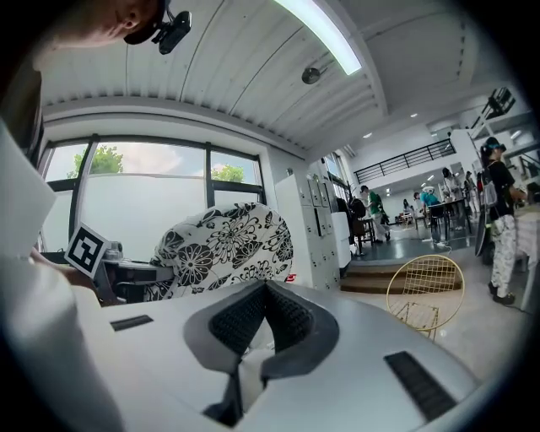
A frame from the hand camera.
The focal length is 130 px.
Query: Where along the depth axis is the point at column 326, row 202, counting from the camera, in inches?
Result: 80.1 inches
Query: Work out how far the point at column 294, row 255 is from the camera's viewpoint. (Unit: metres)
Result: 1.669 metres
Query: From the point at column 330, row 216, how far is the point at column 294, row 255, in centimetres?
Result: 93.8 centimetres
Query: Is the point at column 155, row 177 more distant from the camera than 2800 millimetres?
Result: no
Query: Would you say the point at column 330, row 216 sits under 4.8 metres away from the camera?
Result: yes
